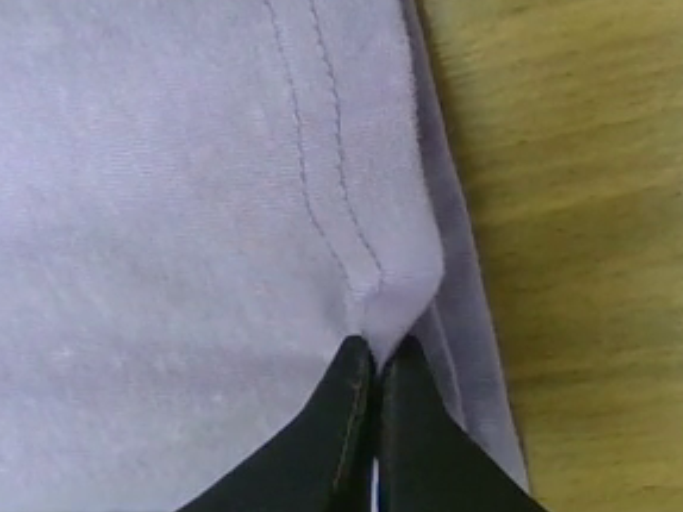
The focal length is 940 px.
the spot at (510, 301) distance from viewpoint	15 cm
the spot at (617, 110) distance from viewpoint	13 cm
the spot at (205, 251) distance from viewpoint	15 cm
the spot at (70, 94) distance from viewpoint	15 cm
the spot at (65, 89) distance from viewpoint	15 cm
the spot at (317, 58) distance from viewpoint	14 cm
